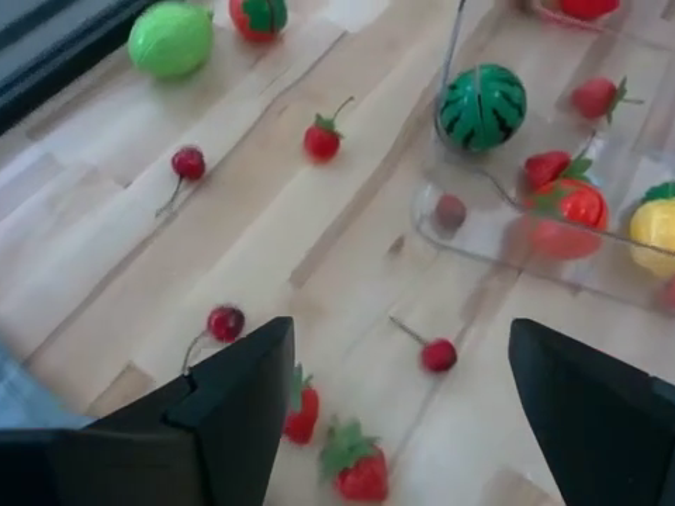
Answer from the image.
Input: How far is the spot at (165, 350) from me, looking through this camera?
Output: about 0.284 m
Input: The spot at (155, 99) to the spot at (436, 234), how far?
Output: about 0.239 m
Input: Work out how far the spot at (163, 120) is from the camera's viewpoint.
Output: about 0.352 m
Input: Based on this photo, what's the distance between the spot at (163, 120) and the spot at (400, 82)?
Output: about 0.193 m
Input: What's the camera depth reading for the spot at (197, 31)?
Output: about 0.348 m
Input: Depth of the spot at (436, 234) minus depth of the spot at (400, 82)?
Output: about -0.056 m
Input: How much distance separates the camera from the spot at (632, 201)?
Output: about 0.353 m
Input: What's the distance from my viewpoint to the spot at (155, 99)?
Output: about 0.359 m
